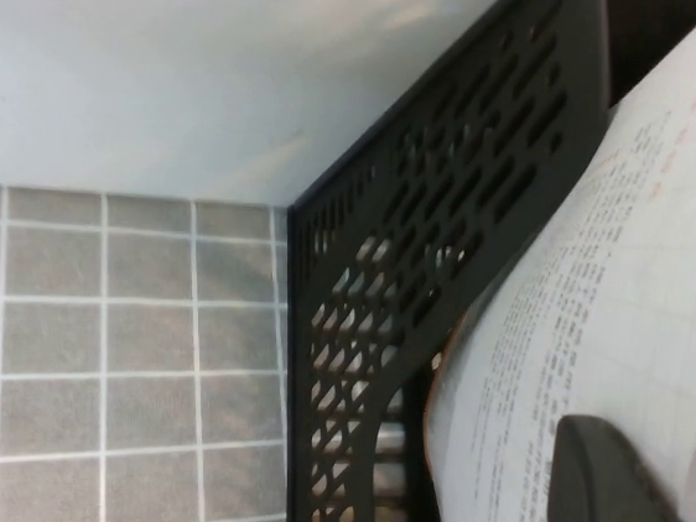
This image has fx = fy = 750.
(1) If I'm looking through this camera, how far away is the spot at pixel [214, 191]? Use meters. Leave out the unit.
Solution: 0.451
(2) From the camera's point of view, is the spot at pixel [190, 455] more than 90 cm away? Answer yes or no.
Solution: no
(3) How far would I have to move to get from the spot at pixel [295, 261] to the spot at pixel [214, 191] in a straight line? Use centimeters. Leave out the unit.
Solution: 6.9
